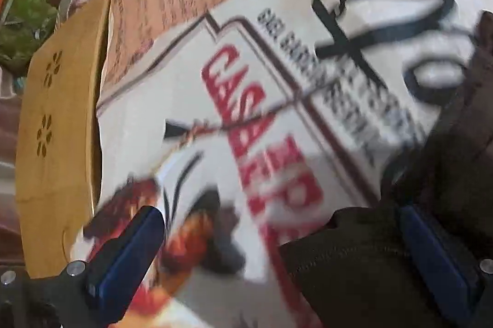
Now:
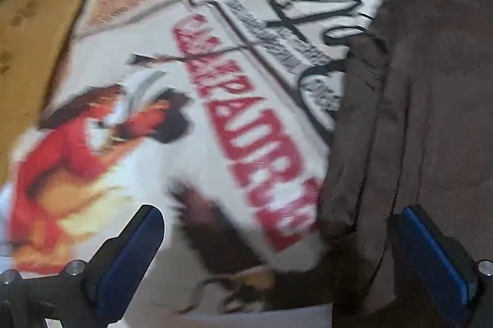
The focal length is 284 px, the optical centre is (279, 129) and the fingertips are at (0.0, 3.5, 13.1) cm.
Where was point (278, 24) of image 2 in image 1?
[335, 51]
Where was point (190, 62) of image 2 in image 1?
[233, 136]
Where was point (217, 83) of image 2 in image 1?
[272, 183]
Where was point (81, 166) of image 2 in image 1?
[136, 298]
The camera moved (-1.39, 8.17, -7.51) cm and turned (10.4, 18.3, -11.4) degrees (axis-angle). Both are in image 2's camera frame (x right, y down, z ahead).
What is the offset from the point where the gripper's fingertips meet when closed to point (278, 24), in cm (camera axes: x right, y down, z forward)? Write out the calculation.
Same point in image 1: (335, 51)
Lens distortion: small
Corrected for the turn = (335, 51) rotated by (-10.4, -18.3, 11.4) degrees = (252, 108)
Shift in y = 108 - 24 = 84 px
Pixels from centre = 108 - 129 = -21 px
Depth = (focal length * move down - pixels from centre * move ahead) / shift = (284 * 8.17 - (-21) * (-7.51)) / 84 = (2320.28 - 157.71) / 84 = 2162.57 / 84 = 25.7 cm
Right of the camera ≈ -0.1 cm
Down from the camera ≈ -10.0 cm
Offset = (right, down, depth) - fingertips = (-0.1, -10.0, 25.7) - (0.0, 3.5, 13.1) = (-0.1, -13.5, 12.6) cm
Would closing now pinch that exact spot? no
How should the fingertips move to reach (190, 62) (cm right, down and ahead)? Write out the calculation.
Same point in image 1: (233, 136)
Lens distortion: small
Corrected for the turn = (233, 136) rotated by (-10.4, -18.3, 11.4) degrees = (123, 172)
Shift in y = 172 - 62 = 110 px
Pixels from centre = 172 - 129 = 43 px
Depth = (focal length * move down - pixels from centre * move ahead) / shift = (284 * 8.17 - 43 * (-7.51)) / 110 = (2320.28 - (-322.93)) / 110 = 2643.21 / 110 = 24.0 cm
Right of the camera ≈ -8.0 cm
Down from the camera ≈ -6.0 cm
Offset = (right, down, depth) - fingertips = (-8.0, -6.0, 24.0) - (0.0, 3.5, 13.1) = (-8.0, -9.5, 10.9) cm
Would closing now pinch that exact spot? no
